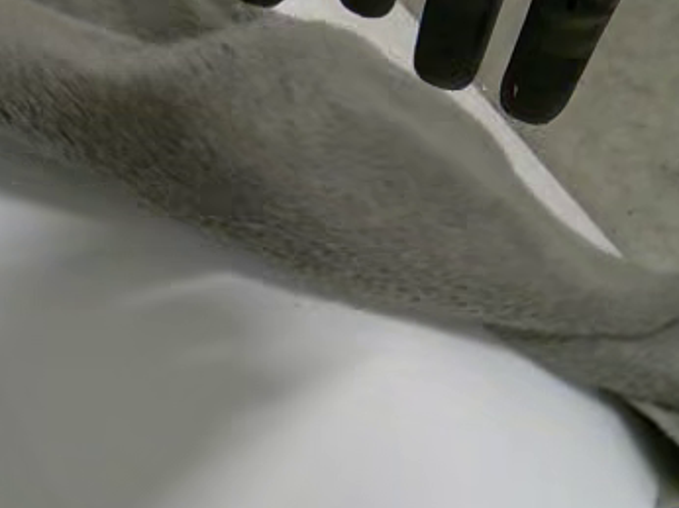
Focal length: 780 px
Prompt: Has point x=269, y=416 got more than 20 inches of space between it and the camera? Write 1 for yes and 0 for no.
Response: 0

Prompt: How far off is point x=236, y=389 from point x=676, y=53? No need to be exact. Tell me briefly.
Response: Around 19 inches.

Prompt: How far off is point x=236, y=389 from whoever took this picture? No need to be exact. Tell me briefly.
Response: Close to 9 inches.

Prompt: From the camera, how far is point x=676, y=53? No need to be exact. Tell me briefly.
Response: 23 inches from the camera.

Prompt: what is the distance from camera to point x=646, y=38 minus the distance to point x=212, y=432
No need to be exact. Tell me briefly.
Response: Estimated 15 inches.

